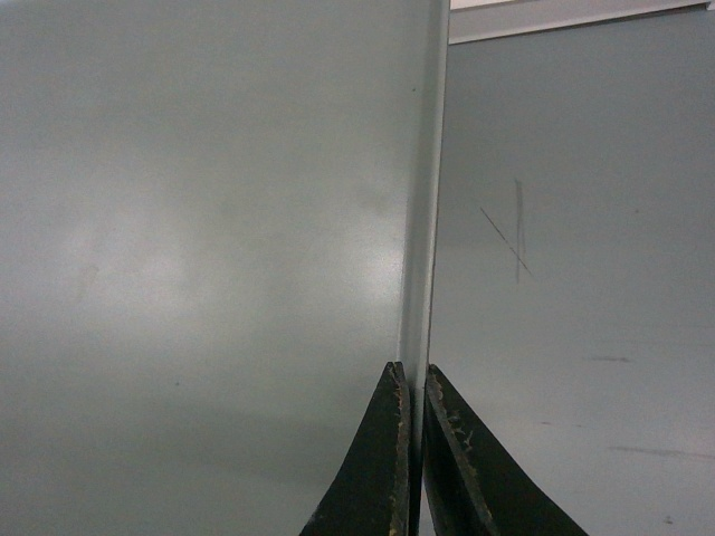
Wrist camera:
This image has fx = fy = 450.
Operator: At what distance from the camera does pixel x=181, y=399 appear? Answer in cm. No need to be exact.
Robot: Approx. 12 centimetres
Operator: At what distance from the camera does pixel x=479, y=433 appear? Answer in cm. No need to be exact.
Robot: Approx. 8 centimetres
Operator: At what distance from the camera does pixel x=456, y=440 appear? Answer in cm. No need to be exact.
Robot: Approx. 7 centimetres
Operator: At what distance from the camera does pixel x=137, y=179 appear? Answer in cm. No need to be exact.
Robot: Approx. 14 centimetres
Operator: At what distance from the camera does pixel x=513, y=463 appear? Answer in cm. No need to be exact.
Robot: Approx. 7 centimetres
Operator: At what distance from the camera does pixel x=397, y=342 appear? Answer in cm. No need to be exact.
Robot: Approx. 11 centimetres
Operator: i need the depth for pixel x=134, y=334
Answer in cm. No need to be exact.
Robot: Approx. 13 centimetres
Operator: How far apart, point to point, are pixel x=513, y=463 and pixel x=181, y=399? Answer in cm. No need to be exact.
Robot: Approx. 9 centimetres
